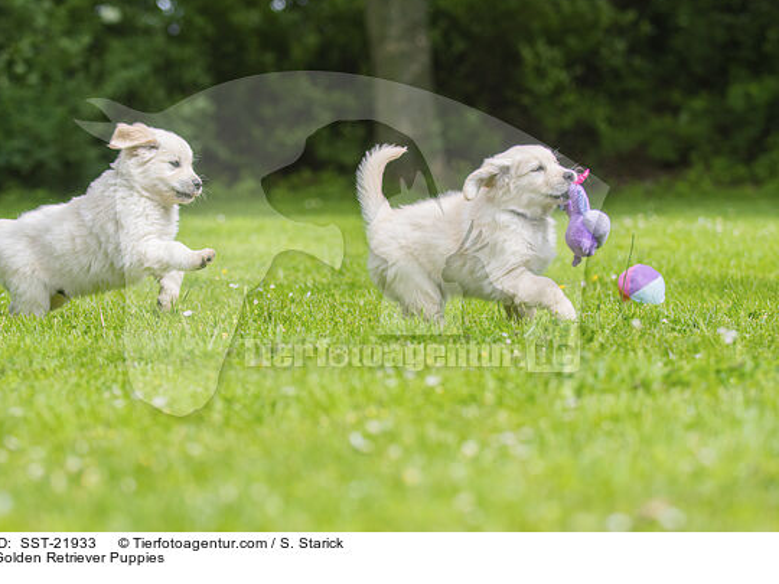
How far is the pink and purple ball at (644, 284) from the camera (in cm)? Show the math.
Endpoints: (617, 285), (665, 285)
Real span: about 27.1 cm
Span in pixels = 665 - 617 = 48 px
Focal length: about 890 px
Distance from the camera = focal length * real span / span in pixels = 890 * 27.1 / 48 = 502.5 cm
